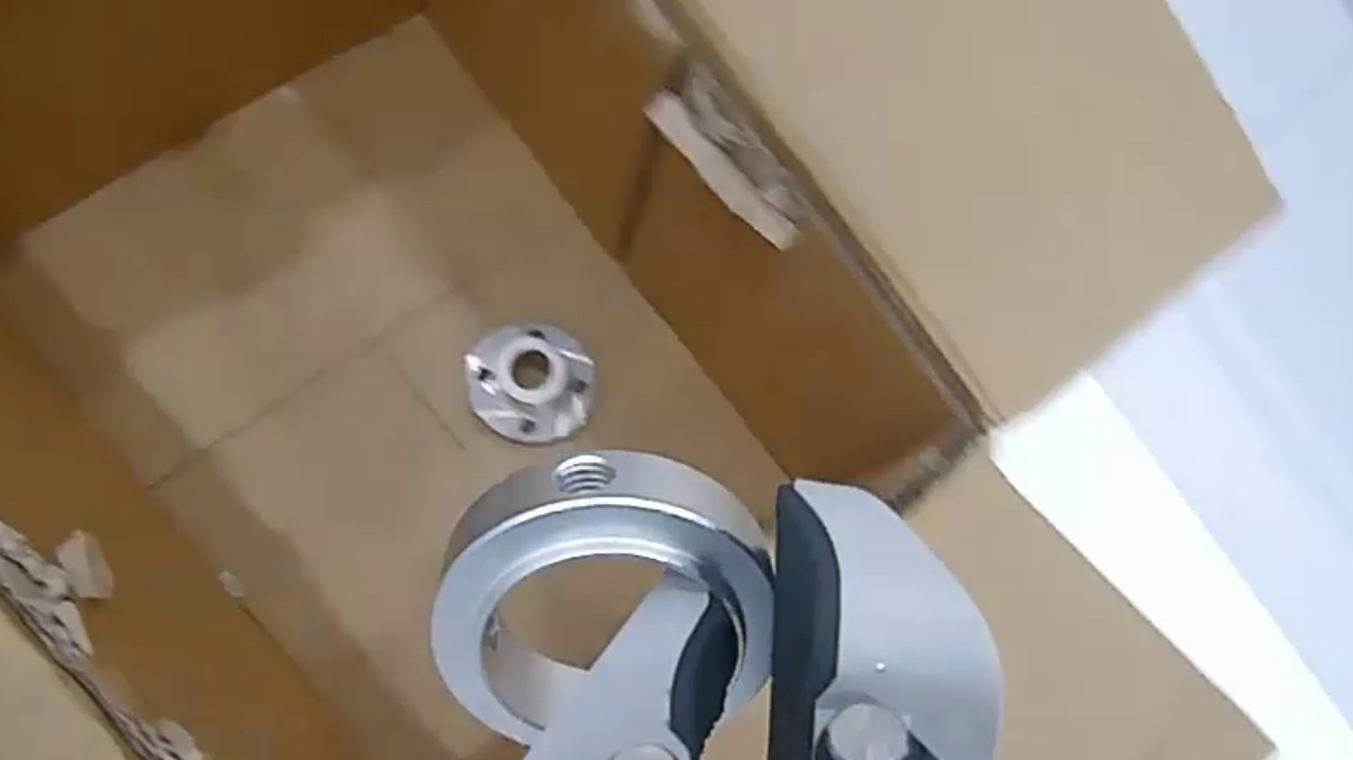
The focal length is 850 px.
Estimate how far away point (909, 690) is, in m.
0.094
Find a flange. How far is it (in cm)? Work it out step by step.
Pixel: (532, 386)
Edges: (465, 390), (596, 380)
Apparent span = sqrt((596 - 465)**2 + (390 - 380)**2) = 131 px
Physical span ~ 5.5 cm
Depth = focal length * physical span / apparent span = 850 * 5.5 / 131 = 35.7 cm
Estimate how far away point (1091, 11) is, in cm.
25.8
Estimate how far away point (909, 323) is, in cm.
26.2
